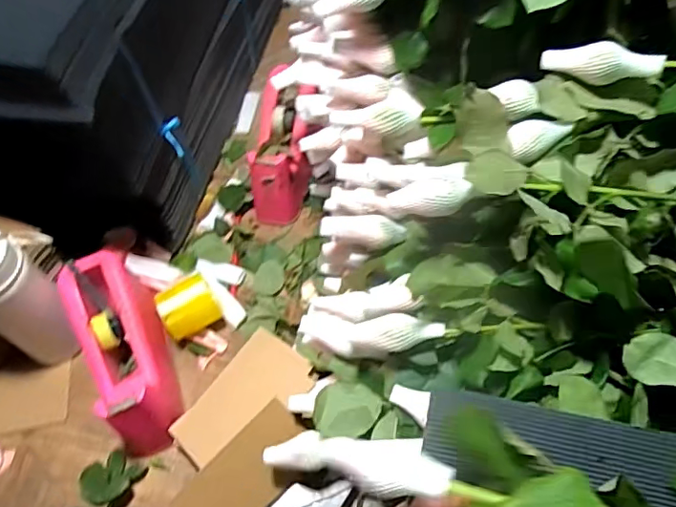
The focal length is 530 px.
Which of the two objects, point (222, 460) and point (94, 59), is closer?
point (94, 59)

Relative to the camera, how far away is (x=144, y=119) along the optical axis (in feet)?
1.859

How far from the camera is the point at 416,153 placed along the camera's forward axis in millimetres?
492

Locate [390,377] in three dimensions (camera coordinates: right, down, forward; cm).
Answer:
(4.7, 11.0, 47.1)

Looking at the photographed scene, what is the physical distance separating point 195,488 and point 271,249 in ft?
0.983

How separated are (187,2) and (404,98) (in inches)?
11.84

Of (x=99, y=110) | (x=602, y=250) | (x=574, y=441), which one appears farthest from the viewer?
(x=99, y=110)

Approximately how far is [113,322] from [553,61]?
0.485 meters

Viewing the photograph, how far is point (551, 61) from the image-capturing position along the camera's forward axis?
426mm

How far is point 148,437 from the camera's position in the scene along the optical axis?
0.536 meters

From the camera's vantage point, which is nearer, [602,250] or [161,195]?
[602,250]

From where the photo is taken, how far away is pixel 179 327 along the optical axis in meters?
0.603

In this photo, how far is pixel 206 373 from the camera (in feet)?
2.023

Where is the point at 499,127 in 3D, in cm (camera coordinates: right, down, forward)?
(12.9, -10.0, 42.2)

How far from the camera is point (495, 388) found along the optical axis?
0.443 metres

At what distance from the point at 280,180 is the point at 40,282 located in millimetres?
299

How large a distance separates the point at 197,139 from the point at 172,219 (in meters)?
0.115

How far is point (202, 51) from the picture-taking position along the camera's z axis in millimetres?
682

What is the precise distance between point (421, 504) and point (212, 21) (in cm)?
62.4

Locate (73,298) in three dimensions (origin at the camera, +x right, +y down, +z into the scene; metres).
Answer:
(-0.279, 0.047, 0.562)

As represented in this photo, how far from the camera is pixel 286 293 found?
659 millimetres

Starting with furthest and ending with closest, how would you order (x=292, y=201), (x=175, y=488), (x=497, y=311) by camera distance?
(x=292, y=201) > (x=175, y=488) > (x=497, y=311)

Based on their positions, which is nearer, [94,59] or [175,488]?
[94,59]
